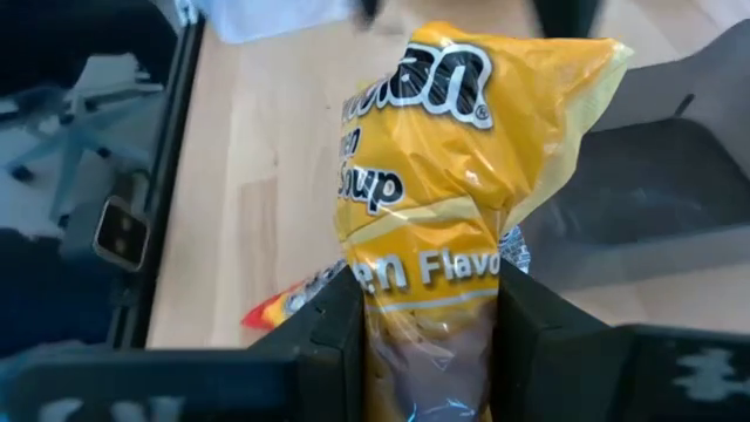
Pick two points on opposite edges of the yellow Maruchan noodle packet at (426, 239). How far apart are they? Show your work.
True size ≈ 8.4 cm
Endpoints: (368, 390), (505, 38)
Apparent size = sqrt((505 - 368)^2 + (390 - 38)^2) = 378 px
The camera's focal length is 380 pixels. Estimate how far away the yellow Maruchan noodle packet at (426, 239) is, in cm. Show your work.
Distance from the camera = focal length * true size / apparent size = 380 * 8.4 / 378 = 8.4 cm
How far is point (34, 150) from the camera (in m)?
1.357
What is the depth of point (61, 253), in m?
0.241
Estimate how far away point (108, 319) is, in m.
0.284
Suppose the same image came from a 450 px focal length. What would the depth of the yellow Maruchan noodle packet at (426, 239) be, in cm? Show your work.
Distance from the camera = focal length * true size / apparent size = 450 * 8.4 / 378 = 10.0 cm
